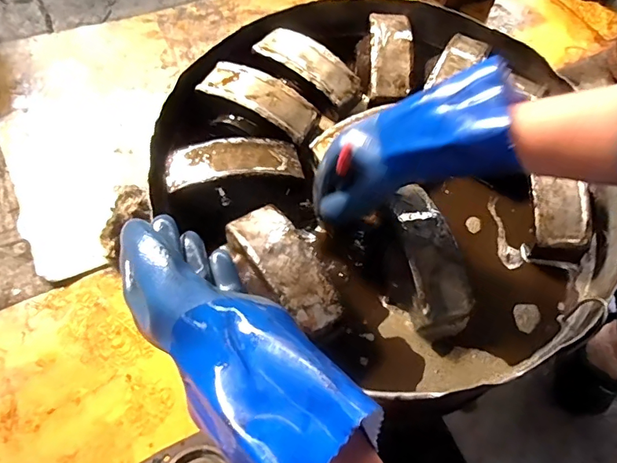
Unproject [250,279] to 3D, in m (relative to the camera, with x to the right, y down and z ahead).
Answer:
(-0.062, 0.052, 0.490)

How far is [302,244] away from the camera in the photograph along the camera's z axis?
0.493m

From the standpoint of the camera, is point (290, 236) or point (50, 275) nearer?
point (290, 236)

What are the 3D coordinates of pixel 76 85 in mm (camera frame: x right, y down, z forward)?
(-563, -355, 1117)

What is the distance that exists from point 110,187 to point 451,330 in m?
0.795

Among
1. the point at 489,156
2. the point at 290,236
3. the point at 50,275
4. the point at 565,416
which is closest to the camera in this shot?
the point at 489,156

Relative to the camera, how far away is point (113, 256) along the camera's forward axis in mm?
915

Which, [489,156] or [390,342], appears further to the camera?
[390,342]

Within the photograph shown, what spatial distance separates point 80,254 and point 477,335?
77.0 cm

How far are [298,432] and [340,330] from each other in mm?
287

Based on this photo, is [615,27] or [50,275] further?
[615,27]

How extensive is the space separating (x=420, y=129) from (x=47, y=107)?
1.014m

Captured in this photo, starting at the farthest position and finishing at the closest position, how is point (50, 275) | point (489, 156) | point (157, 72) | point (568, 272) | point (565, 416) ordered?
point (157, 72) > point (50, 275) > point (565, 416) > point (568, 272) > point (489, 156)

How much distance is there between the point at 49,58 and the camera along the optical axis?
1150mm

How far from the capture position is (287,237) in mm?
498

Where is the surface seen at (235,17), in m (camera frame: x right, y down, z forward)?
(-0.201, -0.592, 1.258)

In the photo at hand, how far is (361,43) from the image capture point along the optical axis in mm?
670

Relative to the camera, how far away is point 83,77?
3.702 feet

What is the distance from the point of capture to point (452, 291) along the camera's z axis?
0.489 metres

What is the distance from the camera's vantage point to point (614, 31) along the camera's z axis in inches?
49.02

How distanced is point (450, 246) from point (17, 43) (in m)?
1.224

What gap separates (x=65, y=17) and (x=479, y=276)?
1294 mm

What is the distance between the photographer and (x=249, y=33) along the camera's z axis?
2.127ft
